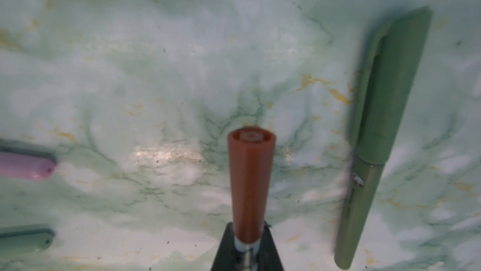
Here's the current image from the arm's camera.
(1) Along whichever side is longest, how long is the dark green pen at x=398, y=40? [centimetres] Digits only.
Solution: 12.4
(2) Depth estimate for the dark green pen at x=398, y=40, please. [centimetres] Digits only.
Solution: 6.9
